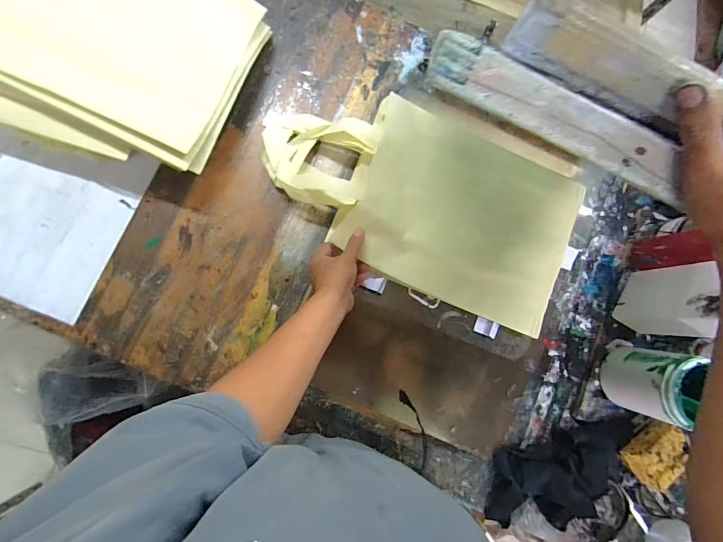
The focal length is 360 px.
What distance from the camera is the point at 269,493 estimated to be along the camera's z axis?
0.834 ft

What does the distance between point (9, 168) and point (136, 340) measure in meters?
0.338

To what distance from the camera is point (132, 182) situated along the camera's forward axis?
23.18 inches

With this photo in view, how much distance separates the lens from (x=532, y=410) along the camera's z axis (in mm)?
624

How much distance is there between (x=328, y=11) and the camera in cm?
66.6

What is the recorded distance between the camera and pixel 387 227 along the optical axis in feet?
1.990

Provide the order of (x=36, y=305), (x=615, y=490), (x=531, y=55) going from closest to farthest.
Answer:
(x=531, y=55) < (x=36, y=305) < (x=615, y=490)

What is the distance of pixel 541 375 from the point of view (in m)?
0.634

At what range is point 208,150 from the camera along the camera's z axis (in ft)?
1.847

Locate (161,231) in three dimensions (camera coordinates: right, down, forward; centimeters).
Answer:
(-32.8, -6.4, 59.5)

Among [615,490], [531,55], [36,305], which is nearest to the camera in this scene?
[531,55]

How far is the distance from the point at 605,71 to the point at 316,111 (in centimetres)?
47.7

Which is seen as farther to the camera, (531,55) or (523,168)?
(523,168)

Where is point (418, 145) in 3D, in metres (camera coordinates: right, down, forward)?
(0.099, -0.216, 0.624)

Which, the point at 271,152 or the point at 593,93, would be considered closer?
the point at 593,93

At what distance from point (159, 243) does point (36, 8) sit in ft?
1.319

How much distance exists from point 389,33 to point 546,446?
78.2 cm

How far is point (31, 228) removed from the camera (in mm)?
564

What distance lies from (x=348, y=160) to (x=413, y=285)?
0.810 feet

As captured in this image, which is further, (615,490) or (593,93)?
(615,490)

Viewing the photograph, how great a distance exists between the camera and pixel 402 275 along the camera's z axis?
0.622 m

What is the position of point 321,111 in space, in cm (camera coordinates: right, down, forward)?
(-7.1, -28.3, 64.5)

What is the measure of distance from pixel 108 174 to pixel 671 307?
0.923 metres
